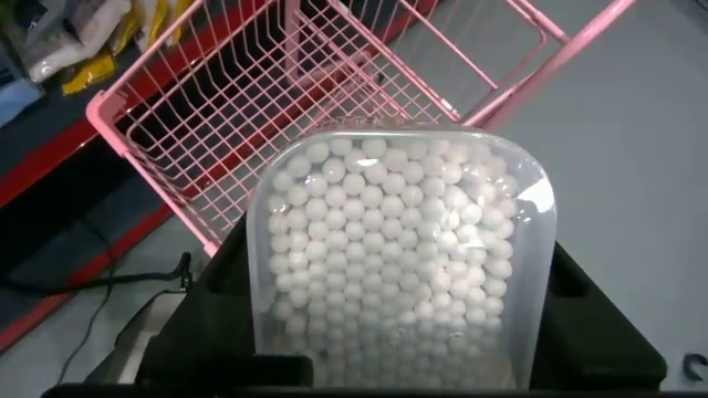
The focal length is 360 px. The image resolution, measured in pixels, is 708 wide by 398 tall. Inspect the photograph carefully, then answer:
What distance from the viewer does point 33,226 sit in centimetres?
103.7

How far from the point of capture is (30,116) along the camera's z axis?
67.8 cm

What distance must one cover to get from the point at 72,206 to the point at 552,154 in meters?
1.505

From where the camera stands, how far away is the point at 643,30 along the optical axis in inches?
50.19

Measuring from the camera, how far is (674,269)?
4.103 ft

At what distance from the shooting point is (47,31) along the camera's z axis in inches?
25.45

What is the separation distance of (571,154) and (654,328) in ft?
2.146

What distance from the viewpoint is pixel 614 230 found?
4.074 feet

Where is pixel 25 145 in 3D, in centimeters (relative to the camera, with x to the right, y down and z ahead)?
(-59.7, -10.8, 67.5)

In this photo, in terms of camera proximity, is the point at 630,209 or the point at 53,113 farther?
the point at 630,209

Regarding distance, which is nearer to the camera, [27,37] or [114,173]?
[27,37]

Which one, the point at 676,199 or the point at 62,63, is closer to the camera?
the point at 62,63

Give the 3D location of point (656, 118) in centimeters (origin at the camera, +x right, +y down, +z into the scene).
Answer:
(106.3, -29.5, 126.4)

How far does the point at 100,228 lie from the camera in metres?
1.049

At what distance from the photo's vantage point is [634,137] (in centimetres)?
125.8

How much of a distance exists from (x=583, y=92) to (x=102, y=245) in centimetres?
161.6

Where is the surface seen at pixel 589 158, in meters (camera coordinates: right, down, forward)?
(0.817, -0.154, 1.248)

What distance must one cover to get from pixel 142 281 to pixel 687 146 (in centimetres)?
186.9

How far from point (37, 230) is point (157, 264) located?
0.325m

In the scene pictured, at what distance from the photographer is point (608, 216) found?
1241 mm

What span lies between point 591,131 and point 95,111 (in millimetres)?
1405
